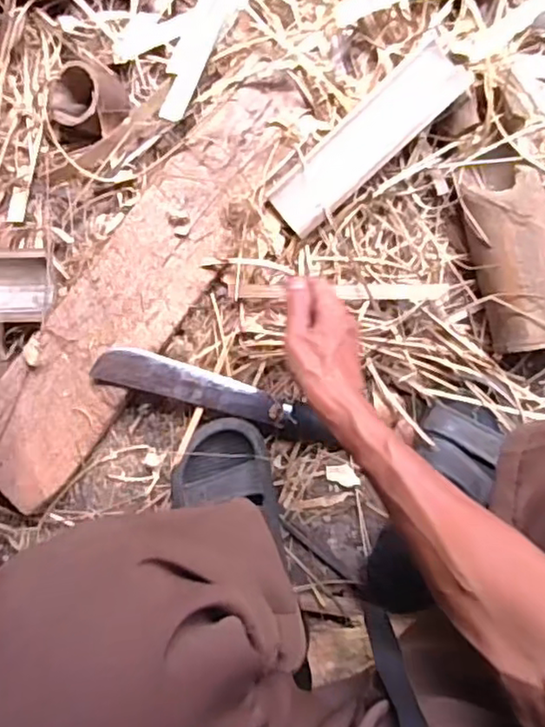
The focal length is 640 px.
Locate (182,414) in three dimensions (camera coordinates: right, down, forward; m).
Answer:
(-0.100, 0.056, 0.707)

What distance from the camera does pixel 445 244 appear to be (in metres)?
0.70

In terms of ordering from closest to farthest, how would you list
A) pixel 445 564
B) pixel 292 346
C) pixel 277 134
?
pixel 445 564 → pixel 292 346 → pixel 277 134

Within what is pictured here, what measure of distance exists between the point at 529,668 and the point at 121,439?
0.48 metres

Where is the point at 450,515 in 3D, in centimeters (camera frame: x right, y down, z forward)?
(11.9, 10.1, 43.5)

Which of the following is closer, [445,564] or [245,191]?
[445,564]

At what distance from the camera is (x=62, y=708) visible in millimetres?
206

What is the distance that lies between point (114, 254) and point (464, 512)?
0.45 metres

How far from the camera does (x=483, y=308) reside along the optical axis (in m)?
0.71

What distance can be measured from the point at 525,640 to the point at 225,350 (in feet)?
1.34

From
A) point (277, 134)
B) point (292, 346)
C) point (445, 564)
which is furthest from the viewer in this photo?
point (277, 134)

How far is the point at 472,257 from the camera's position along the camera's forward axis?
69.1cm

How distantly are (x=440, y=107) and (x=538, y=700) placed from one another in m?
0.53

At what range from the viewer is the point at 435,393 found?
69.5 cm

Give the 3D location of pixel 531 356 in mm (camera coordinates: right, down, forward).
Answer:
(286, -8, 717)

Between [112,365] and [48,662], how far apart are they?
1.569ft

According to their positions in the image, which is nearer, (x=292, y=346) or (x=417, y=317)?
(x=292, y=346)

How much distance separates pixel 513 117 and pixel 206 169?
1.068ft

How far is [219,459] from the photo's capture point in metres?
0.70

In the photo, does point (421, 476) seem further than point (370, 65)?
No

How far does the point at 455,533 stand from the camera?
0.43m

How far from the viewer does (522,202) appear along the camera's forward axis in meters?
0.65

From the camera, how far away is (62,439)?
27.31 inches
